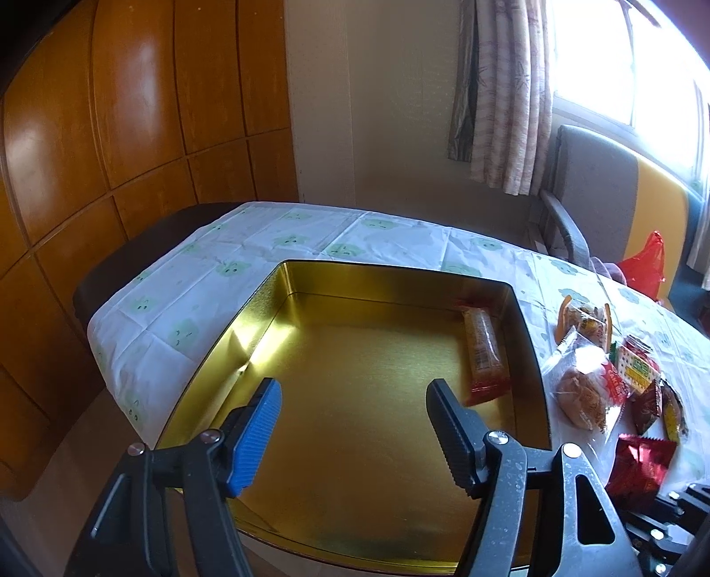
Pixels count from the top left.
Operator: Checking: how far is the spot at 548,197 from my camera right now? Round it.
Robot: 81 centimetres
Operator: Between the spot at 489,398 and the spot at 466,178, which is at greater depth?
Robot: The spot at 466,178
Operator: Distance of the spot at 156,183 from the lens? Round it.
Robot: 81 centimetres
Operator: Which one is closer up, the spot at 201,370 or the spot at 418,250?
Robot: The spot at 201,370
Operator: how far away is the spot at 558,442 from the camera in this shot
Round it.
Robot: 18 centimetres
